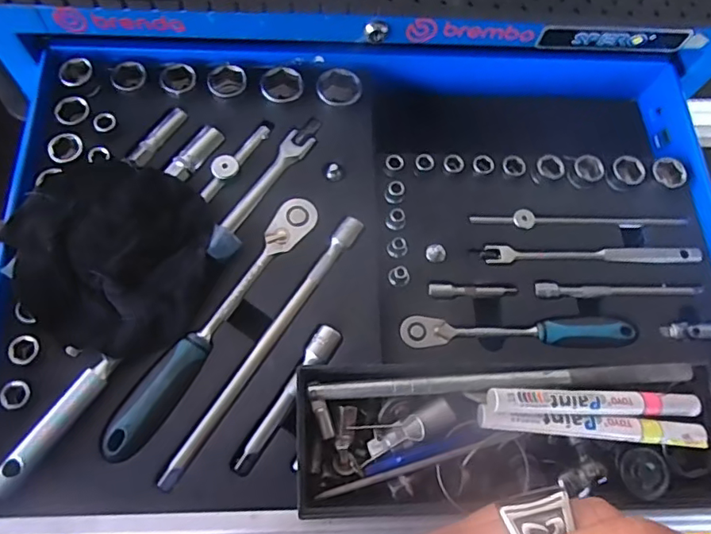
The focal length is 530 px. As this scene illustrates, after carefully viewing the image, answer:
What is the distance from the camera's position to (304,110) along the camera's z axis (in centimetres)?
48.1

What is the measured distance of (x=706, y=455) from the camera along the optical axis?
0.356 meters

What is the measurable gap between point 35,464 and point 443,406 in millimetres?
281

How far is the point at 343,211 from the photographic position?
0.448 meters

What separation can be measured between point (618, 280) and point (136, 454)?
1.323 ft

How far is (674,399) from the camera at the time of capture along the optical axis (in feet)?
1.149

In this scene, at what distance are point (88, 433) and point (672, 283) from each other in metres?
0.476

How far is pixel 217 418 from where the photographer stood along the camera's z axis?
1.255 ft

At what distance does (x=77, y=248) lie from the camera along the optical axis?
0.394 m

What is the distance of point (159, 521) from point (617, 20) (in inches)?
20.30

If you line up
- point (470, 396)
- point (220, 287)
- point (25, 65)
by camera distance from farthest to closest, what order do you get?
point (25, 65)
point (220, 287)
point (470, 396)

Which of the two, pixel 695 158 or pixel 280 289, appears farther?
pixel 695 158

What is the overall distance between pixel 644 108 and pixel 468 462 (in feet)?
1.356

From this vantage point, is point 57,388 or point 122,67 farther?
point 122,67

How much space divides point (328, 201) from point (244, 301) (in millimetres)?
112

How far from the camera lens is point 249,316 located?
0.411 m

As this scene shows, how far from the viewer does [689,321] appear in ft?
1.456

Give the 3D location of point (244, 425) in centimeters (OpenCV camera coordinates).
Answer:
(-8.2, 11.6, 38.2)

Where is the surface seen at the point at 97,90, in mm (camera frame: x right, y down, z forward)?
(-231, -158, 463)

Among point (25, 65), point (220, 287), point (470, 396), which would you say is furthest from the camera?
point (25, 65)

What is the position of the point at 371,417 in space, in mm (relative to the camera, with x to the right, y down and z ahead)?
(11, 103, 361)

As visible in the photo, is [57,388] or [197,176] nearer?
[57,388]

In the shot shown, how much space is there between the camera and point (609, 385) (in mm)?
355
